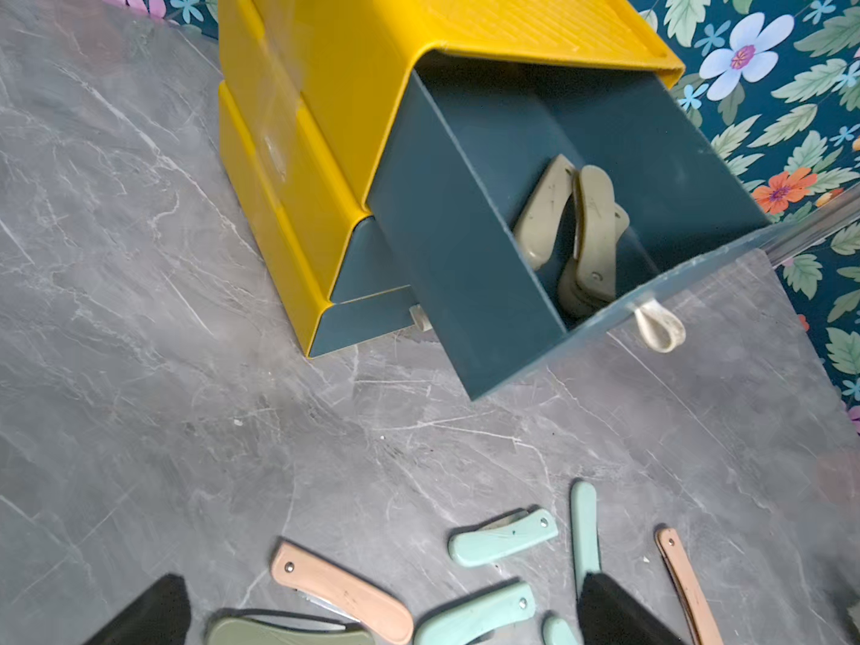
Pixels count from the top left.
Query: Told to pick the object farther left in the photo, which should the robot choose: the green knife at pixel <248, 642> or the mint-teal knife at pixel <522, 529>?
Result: the green knife
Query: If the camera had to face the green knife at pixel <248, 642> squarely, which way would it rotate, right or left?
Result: left
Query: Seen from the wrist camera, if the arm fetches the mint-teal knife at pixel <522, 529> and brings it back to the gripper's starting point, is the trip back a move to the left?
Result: yes
